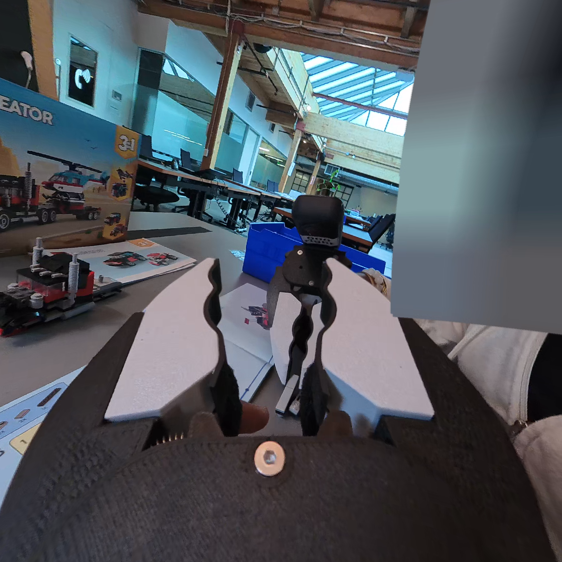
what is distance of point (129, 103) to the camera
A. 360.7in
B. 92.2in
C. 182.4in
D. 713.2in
C.
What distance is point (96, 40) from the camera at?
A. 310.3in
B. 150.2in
B.
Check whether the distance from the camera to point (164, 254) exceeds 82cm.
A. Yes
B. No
B.
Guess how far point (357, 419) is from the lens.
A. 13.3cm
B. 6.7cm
B.
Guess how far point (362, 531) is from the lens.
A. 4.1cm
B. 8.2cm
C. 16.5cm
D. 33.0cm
A.
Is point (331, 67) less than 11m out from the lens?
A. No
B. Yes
B.
